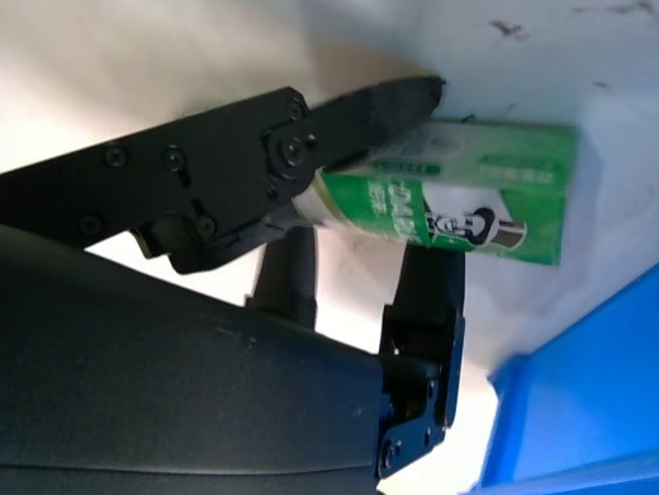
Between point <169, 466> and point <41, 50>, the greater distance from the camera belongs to point <41, 50>.
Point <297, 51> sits 6 inches from the camera.
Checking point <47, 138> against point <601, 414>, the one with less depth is point <601, 414>.
